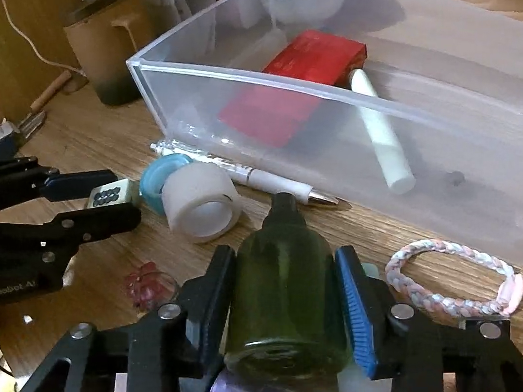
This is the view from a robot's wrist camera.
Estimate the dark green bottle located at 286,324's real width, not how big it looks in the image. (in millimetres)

36 mm

